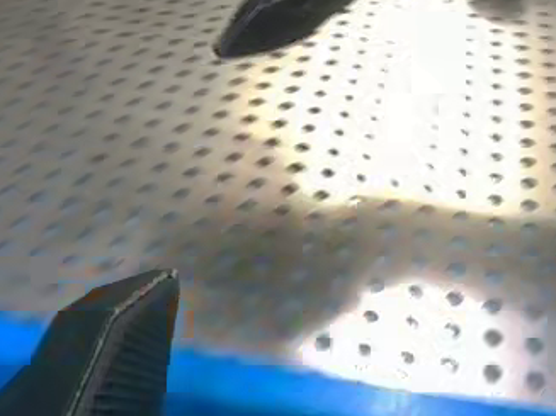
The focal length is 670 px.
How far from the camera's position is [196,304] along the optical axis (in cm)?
24.8

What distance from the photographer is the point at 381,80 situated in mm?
356

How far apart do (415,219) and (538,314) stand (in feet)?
0.208

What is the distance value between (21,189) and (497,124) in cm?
22.5

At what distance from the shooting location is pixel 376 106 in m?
0.340

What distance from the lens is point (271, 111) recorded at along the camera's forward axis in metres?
0.335

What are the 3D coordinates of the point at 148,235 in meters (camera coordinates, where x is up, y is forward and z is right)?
(-0.011, 0.275, -0.053)

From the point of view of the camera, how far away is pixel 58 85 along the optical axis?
34.9 centimetres

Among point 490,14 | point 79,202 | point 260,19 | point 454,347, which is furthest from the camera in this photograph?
point 490,14

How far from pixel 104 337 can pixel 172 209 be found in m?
0.210

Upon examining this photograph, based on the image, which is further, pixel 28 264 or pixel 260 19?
pixel 28 264

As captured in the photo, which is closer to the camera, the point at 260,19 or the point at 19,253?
the point at 260,19

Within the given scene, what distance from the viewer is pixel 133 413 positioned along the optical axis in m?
0.081

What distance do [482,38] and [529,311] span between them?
201 millimetres

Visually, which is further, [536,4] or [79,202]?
[536,4]

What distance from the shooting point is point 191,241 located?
0.271m

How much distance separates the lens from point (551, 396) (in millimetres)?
214

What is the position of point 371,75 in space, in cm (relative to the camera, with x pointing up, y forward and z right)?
(7.1, 36.0, 5.0)

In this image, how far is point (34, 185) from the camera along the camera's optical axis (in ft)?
0.970

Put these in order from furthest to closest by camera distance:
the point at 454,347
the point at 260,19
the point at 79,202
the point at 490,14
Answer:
the point at 490,14
the point at 79,202
the point at 454,347
the point at 260,19

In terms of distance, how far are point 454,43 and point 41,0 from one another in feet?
0.813

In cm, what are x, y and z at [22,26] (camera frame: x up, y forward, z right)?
(10.5, 39.1, -14.6)

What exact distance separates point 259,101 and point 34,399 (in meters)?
0.282
